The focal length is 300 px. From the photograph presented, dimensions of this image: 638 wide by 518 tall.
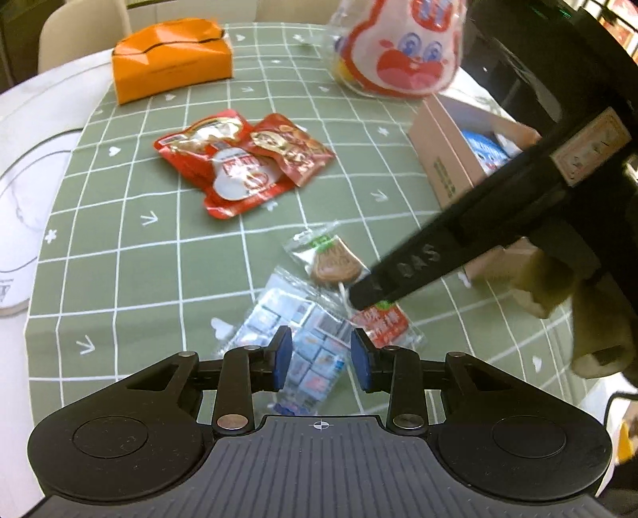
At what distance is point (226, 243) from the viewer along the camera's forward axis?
0.209 metres

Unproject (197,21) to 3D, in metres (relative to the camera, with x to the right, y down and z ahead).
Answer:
(-0.154, -0.306, 0.261)

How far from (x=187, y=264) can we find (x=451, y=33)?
1.409ft

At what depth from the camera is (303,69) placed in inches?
14.53

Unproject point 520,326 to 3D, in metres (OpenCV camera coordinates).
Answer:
(0.183, 0.058, 0.221)

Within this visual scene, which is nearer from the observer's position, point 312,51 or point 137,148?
point 137,148

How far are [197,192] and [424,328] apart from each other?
0.682 feet

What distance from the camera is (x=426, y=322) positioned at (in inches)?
8.17

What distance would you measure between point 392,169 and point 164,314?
244mm

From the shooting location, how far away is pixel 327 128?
301 mm

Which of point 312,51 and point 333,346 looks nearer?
point 333,346

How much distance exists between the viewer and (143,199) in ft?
0.699

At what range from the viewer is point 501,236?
73 millimetres

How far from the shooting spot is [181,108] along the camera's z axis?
0.281m

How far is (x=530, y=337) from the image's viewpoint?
0.712ft

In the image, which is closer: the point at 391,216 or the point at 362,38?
the point at 391,216

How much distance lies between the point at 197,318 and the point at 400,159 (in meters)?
0.248

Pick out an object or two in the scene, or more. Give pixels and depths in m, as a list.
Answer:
- orange box (172, 56): 0.255 m
- rabbit-face bag (403, 48): 0.287 m
- pink cardboard box (443, 159): 0.261 m
- brown heart-shaped sweet (334, 265): 0.207 m
